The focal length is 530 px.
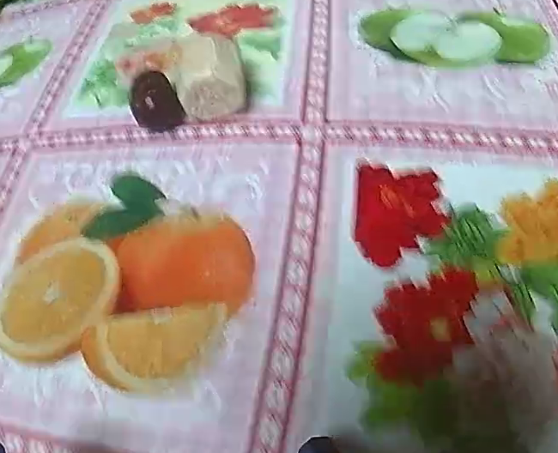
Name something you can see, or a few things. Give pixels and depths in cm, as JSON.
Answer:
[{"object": "nearby dark date", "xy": [157, 101], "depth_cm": 18.7}]

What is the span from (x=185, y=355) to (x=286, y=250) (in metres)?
0.044

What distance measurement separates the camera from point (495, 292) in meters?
0.143

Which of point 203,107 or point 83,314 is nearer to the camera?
point 83,314

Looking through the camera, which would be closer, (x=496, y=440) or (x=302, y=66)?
(x=496, y=440)

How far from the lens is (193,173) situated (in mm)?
183

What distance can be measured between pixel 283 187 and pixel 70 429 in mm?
101

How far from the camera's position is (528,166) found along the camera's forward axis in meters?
0.166

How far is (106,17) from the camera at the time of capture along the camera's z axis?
0.259 m

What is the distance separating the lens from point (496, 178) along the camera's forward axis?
0.166 m

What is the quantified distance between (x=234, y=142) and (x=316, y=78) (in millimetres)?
45

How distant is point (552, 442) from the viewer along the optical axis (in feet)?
0.381

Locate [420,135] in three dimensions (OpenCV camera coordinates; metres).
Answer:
(0.050, -0.033, 0.180)

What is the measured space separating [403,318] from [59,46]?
0.714 feet

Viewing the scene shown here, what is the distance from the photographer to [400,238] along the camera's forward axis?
0.157 m

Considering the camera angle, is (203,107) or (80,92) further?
(80,92)

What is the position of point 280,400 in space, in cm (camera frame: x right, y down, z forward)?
(0.1, 4.5, 13.4)

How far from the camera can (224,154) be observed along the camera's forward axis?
18.6cm
